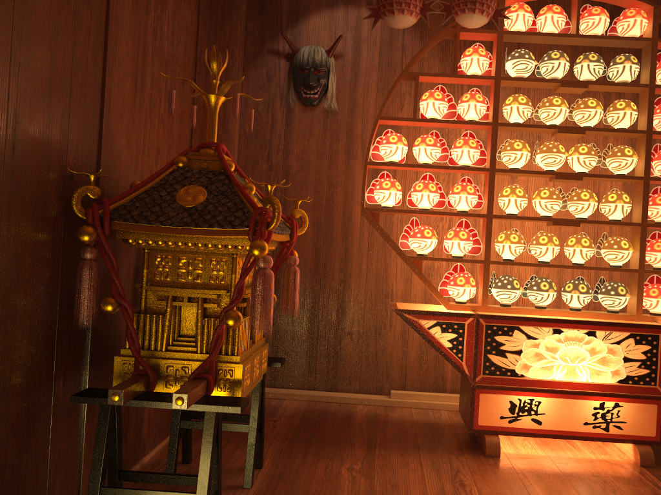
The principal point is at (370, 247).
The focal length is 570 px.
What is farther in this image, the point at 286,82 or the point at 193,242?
the point at 286,82

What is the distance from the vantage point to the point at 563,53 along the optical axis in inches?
107

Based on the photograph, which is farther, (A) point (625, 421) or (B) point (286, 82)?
(B) point (286, 82)

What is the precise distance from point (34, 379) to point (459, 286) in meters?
1.79

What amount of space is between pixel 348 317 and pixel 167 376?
5.75 feet

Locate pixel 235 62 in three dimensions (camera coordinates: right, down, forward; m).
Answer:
(-0.76, -1.04, 3.22)

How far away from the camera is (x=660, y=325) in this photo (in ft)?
8.45

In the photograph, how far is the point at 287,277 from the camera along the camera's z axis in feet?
6.83

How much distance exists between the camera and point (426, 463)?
94.5 inches

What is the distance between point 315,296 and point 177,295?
1693 millimetres

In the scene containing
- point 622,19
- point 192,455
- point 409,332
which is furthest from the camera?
point 409,332

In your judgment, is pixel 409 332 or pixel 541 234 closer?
pixel 541 234

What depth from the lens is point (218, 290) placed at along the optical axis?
5.56 feet

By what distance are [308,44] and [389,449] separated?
2.31 meters

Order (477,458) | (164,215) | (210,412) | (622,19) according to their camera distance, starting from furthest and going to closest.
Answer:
(622,19) → (477,458) → (164,215) → (210,412)

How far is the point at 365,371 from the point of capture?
132 inches

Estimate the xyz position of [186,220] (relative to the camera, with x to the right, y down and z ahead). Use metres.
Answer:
(-0.53, -0.08, 1.63)

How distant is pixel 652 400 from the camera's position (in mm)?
2576

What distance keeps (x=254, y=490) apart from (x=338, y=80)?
7.52ft

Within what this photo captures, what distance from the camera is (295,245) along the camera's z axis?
3.37 m

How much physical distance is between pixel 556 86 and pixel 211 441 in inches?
88.0

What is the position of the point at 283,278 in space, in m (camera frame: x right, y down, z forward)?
(-0.32, 0.11, 2.09)

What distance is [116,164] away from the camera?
73.0 inches
